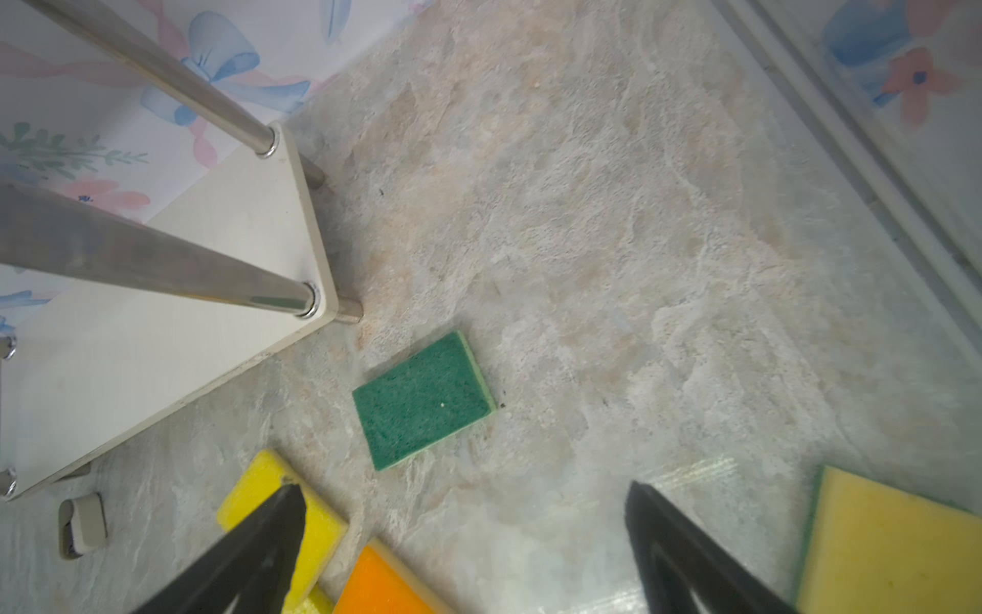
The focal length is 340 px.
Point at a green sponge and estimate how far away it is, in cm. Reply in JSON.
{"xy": [417, 403], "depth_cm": 29.3}
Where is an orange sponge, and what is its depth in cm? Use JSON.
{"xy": [383, 589], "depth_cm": 28.0}
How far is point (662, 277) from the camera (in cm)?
25.9
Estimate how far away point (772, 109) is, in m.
0.251
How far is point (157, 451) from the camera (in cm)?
42.1
